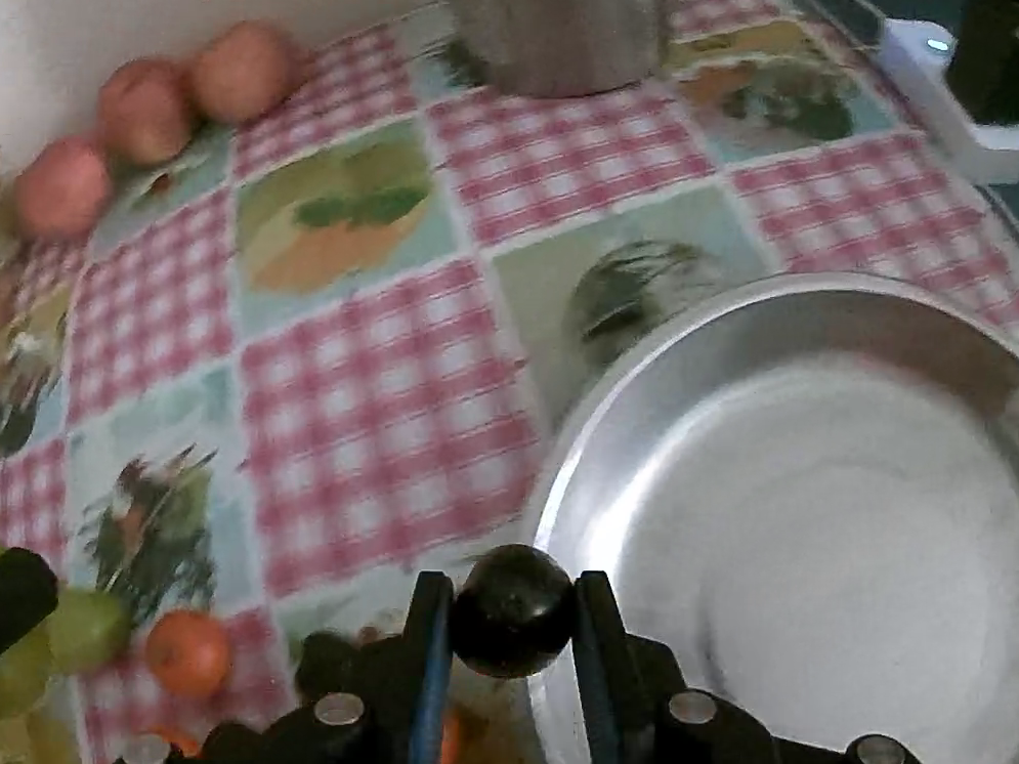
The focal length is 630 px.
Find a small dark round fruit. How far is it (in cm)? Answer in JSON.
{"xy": [516, 601], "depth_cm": 11.0}
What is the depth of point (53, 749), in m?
0.23
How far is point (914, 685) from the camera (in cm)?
17.8
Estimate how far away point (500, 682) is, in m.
0.21
